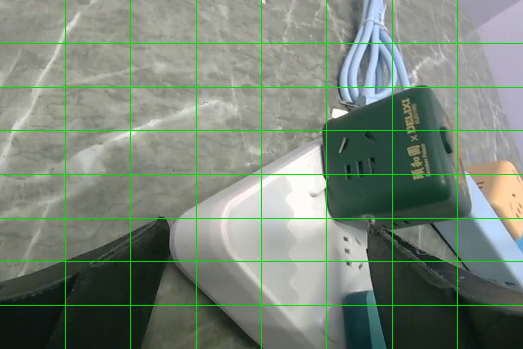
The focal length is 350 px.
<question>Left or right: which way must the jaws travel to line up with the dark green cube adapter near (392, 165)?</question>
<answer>right</answer>
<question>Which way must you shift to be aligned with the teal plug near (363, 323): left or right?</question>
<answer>right</answer>
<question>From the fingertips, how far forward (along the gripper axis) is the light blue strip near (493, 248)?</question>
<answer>~7.0 centimetres</answer>
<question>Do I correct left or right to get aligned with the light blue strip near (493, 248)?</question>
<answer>right</answer>
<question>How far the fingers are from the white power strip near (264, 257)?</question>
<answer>~2.0 centimetres</answer>
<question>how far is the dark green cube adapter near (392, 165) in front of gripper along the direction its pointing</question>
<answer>~2.5 centimetres</answer>
